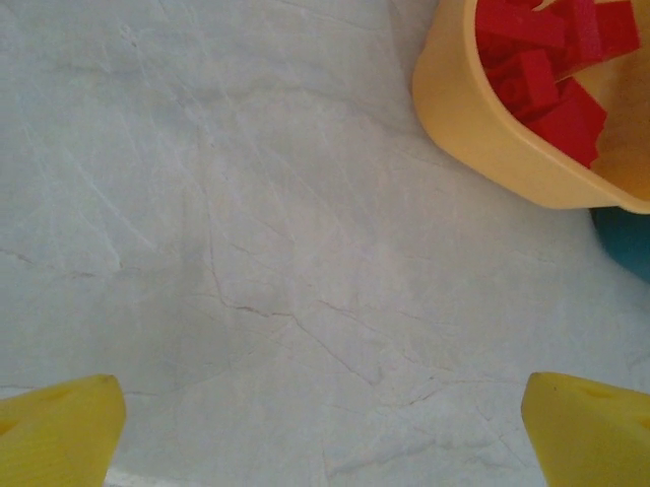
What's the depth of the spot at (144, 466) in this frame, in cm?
17.4
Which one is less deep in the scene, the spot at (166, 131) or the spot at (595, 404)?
spot at (595, 404)
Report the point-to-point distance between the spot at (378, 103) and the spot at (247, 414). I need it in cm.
17.8
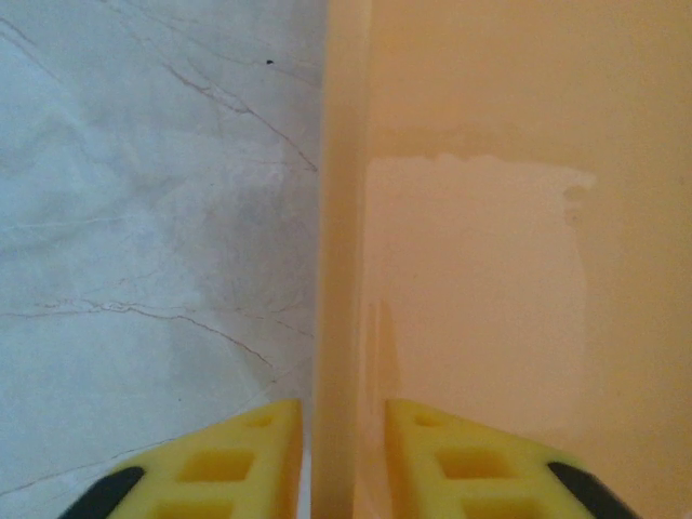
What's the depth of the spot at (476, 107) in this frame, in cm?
12.2
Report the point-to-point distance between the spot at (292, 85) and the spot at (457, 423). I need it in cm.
9.4
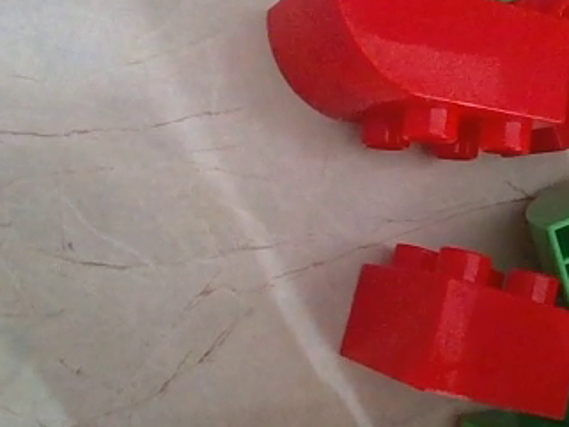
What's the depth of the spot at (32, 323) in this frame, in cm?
12.0
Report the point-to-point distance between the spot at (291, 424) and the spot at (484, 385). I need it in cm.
4.0
